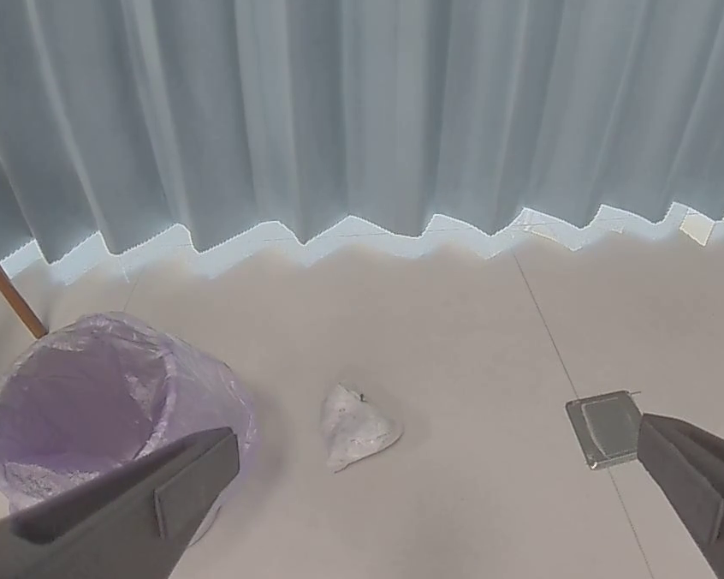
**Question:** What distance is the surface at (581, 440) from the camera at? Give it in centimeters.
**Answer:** Around 59.6 cm.

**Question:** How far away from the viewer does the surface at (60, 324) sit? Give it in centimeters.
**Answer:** Around 83.0 cm.

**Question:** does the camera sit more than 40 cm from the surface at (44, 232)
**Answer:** Yes.

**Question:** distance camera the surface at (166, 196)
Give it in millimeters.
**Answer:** Around 926 mm.

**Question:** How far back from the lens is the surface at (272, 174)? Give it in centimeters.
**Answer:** Around 87.6 cm.

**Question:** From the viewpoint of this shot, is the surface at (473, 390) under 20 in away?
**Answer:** No.

